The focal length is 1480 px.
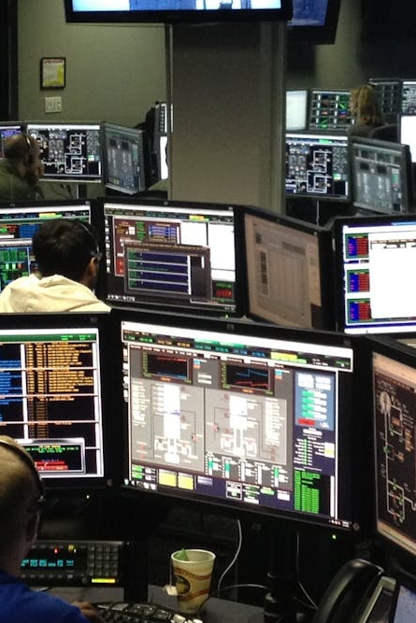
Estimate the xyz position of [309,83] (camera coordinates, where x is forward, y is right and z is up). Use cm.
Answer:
(1127, 77, 173)

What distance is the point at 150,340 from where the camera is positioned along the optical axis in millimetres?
2749

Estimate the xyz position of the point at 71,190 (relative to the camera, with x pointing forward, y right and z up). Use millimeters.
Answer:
(8281, -764, 679)

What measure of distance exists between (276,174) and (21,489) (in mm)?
4007

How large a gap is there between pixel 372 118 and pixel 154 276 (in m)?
4.26

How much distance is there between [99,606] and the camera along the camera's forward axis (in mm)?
2649

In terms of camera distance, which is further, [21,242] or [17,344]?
[21,242]

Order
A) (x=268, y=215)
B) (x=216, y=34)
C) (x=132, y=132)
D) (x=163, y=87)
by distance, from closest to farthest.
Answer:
1. (x=268, y=215)
2. (x=216, y=34)
3. (x=132, y=132)
4. (x=163, y=87)

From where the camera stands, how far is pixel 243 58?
5.85 metres

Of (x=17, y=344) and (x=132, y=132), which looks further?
(x=132, y=132)

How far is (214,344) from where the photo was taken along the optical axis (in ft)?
8.78

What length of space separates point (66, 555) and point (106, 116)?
7773 millimetres

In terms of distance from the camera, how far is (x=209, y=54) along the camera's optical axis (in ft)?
19.4

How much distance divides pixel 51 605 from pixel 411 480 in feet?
2.18

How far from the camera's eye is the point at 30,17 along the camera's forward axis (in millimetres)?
9824

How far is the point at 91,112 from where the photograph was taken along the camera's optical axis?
33.7 feet

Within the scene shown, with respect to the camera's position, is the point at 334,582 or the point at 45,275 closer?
the point at 334,582

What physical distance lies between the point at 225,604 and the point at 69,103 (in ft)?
25.1

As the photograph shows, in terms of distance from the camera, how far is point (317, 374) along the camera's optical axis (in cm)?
253

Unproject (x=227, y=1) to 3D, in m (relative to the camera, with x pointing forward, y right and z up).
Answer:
(5.63, 0.07, 1.17)

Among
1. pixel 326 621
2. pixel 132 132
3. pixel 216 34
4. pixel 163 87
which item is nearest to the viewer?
pixel 326 621

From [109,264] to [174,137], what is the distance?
49.1 inches

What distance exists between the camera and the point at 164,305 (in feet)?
15.8
